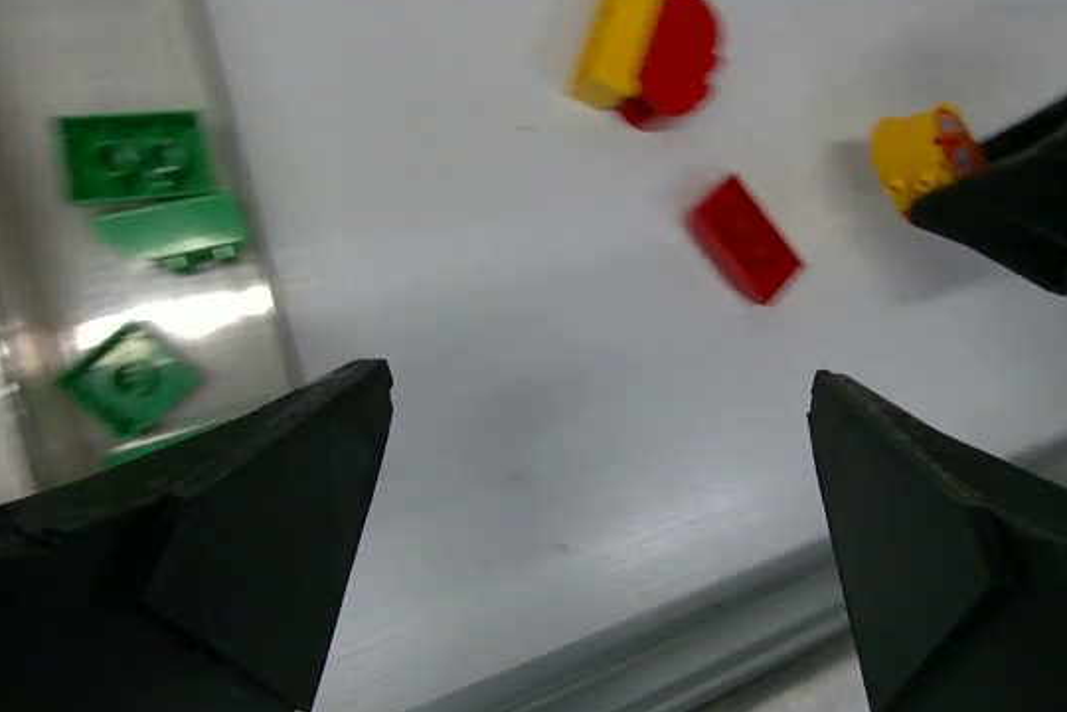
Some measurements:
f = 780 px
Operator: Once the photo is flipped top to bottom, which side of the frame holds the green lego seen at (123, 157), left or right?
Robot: Left
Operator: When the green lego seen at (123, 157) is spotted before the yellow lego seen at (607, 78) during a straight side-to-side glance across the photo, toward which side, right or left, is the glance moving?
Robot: Right
